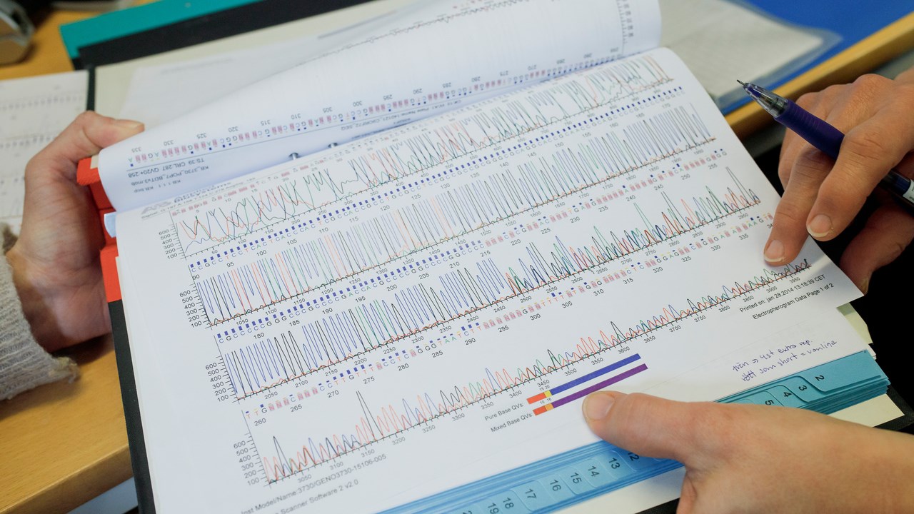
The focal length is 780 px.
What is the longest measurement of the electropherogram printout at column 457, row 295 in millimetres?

275

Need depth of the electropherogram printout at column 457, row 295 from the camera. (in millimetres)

329

